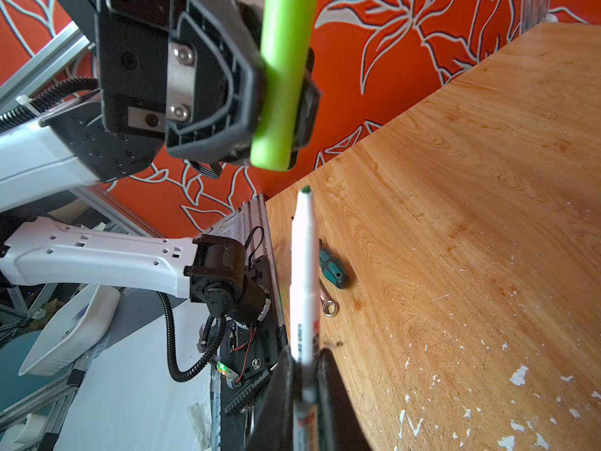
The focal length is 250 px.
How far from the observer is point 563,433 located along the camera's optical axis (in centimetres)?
20.5

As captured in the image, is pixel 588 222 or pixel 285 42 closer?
pixel 285 42

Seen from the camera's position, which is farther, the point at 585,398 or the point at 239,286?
the point at 239,286

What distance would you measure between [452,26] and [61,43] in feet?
2.447

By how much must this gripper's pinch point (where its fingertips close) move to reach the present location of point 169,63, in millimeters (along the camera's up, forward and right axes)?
(110, 8, -55)

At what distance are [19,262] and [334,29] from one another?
0.591 metres

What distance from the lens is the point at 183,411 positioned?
1.297 feet

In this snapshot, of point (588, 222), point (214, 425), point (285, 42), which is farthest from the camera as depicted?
point (214, 425)

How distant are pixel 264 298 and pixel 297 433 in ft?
1.132

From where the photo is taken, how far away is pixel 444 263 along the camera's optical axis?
1.084 feet

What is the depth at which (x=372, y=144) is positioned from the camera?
1.829 feet

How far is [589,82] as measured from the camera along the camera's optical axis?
1.232 feet

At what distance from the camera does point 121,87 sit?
0.366ft

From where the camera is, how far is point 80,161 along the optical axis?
8.11 inches

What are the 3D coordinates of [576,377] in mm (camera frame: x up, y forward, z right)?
(-124, 218, 240)

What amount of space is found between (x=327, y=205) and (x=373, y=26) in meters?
0.359

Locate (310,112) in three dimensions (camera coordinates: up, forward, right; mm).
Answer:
(29, 67, 3)

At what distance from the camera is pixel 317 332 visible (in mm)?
84

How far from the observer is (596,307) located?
23.5 centimetres

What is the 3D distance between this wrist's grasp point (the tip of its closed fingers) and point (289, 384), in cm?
2.1

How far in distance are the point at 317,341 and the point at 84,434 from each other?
25.00 inches

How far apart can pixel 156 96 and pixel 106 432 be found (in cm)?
57.8

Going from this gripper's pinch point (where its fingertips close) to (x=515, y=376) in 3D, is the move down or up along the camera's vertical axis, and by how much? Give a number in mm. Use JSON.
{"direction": "down", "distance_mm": 85}

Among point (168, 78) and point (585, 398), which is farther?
point (585, 398)

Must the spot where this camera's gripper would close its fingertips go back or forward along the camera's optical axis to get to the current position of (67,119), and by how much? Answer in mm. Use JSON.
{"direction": "forward", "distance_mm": 90}

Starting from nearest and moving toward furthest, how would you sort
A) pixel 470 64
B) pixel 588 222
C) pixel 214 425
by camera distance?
pixel 588 222, pixel 214 425, pixel 470 64

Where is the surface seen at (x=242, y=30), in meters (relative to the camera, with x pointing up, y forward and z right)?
(0.054, 0.073, -0.017)
